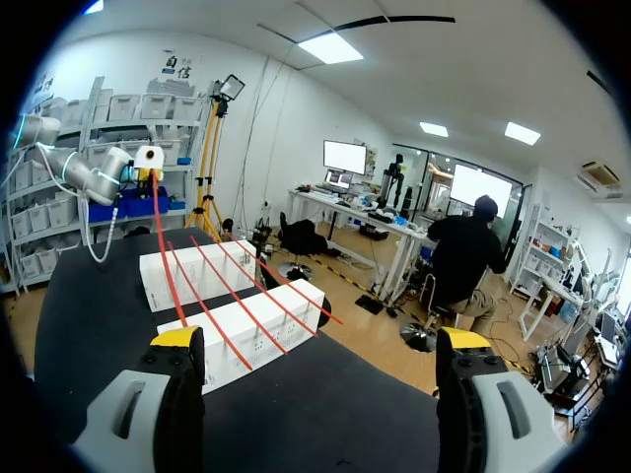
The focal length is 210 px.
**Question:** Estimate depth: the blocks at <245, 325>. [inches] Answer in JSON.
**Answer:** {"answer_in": 9.9}

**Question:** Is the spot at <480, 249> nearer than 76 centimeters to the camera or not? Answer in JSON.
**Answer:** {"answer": false}

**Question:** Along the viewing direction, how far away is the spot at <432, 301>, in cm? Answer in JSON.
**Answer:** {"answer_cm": 126.9}

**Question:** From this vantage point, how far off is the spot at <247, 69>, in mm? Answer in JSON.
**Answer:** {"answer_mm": 1886}

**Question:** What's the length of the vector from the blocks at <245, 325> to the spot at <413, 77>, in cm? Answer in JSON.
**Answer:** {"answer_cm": 317.6}

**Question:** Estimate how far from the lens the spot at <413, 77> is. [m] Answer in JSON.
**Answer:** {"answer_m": 1.939}

